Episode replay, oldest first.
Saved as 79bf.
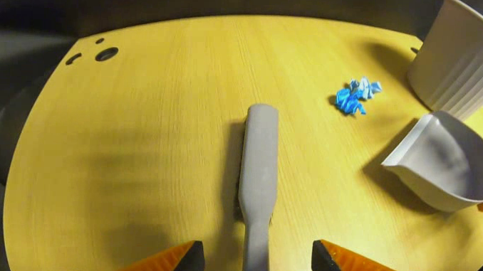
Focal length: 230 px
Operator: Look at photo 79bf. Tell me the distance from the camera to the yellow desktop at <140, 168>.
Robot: The yellow desktop at <140, 168> lies at roughly 25.4 cm from the camera.
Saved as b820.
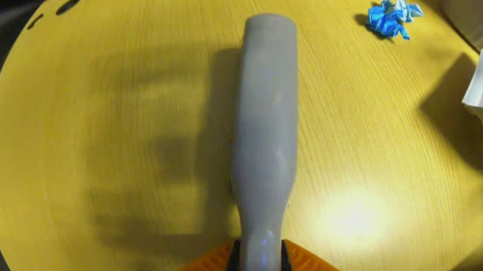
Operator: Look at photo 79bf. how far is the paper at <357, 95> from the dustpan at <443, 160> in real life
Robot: Straight-line distance, the dustpan at <443, 160> to the paper at <357, 95>: 19.9 cm.
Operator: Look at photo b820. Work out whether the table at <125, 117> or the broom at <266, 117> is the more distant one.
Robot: Comparing the table at <125, 117> with the broom at <266, 117>, the object at greater depth is the table.
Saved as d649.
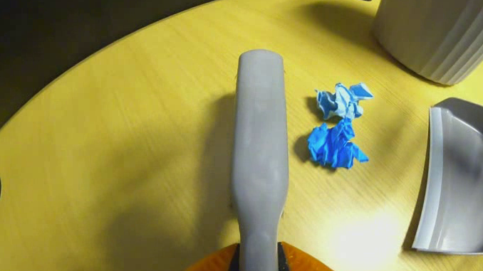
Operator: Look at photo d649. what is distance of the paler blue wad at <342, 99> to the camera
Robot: From where the picture was taken, the paler blue wad at <342, 99> is about 20.3 cm away.
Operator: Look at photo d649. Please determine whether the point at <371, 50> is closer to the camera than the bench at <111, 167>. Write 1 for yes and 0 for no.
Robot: 0
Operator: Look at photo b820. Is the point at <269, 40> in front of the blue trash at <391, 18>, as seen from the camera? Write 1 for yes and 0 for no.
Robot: 1
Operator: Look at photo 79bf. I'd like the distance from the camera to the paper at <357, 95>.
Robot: The distance from the camera to the paper at <357, 95> is 32.8 cm.
